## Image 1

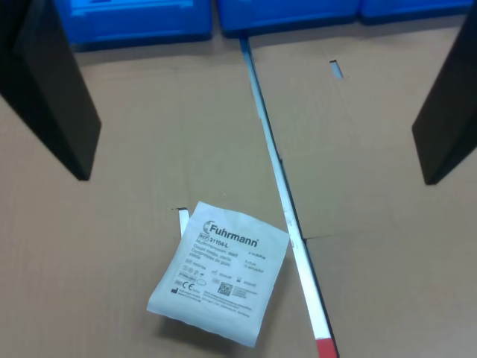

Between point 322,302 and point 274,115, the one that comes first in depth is point 322,302.
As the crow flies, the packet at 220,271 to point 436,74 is 31 cm.
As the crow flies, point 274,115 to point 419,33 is 20 cm.
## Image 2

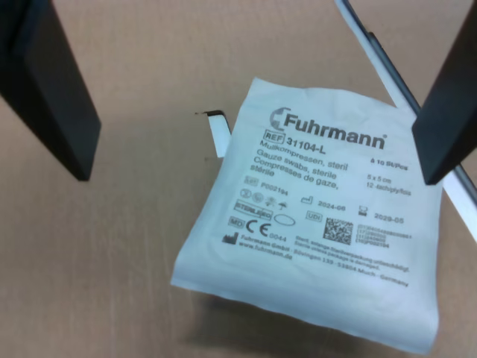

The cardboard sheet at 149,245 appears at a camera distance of 17 cm.
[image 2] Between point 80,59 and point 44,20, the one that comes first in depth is point 44,20.
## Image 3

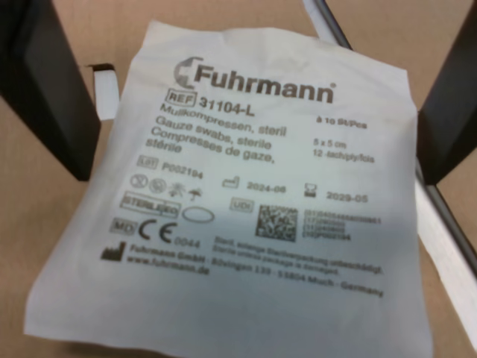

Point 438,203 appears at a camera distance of 13 cm.
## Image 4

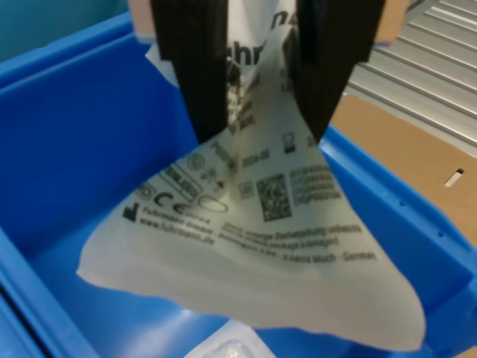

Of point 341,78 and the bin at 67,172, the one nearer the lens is point 341,78.
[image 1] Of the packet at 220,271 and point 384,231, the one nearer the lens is the packet at 220,271.
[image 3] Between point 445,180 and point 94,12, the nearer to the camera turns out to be point 445,180.
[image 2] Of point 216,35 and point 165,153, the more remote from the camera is point 216,35.
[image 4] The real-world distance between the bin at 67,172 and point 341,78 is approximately 23 cm.
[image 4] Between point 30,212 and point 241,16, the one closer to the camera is point 241,16.
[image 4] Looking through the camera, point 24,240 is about 29 cm away.
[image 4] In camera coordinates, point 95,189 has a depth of 32 cm.
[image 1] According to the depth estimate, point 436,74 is 47 cm from the camera.
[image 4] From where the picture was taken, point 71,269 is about 30 cm away.
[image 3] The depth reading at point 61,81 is 10 cm.
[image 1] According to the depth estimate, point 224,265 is 31 cm from the camera.
